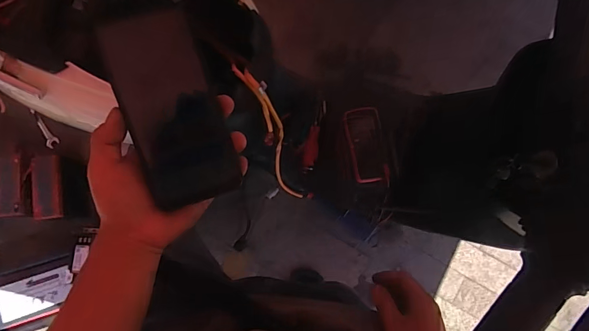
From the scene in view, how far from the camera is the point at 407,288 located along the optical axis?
46.4cm

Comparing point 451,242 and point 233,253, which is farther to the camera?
point 451,242

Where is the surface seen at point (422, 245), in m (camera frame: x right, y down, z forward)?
(0.405, 0.253, 1.207)

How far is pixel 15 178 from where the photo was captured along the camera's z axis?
104.7 cm

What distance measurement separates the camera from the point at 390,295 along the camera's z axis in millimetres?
465

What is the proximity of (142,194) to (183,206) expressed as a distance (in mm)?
35

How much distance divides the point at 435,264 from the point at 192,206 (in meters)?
1.05

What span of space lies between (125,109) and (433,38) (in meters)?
1.22

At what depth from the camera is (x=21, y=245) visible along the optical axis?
1179 millimetres

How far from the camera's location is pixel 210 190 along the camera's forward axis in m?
0.34

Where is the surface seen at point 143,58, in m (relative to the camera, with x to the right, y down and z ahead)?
(-0.122, -0.086, 0.308)

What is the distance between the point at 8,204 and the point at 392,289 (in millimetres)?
1064

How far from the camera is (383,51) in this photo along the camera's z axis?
4.275ft

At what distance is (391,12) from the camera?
1282 millimetres

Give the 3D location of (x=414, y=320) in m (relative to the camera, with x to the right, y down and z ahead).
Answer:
(0.138, 0.179, 0.441)

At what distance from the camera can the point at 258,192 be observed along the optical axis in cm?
118.6

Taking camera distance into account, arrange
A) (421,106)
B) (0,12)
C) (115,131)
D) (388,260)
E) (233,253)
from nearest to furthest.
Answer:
1. (115,131)
2. (0,12)
3. (421,106)
4. (233,253)
5. (388,260)

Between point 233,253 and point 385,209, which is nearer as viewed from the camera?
point 385,209

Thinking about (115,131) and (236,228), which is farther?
(236,228)

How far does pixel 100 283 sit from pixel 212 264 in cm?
34.7

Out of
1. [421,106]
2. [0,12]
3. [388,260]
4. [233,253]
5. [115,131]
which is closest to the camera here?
[115,131]

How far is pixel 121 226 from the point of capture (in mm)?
318

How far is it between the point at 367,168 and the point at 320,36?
604 mm
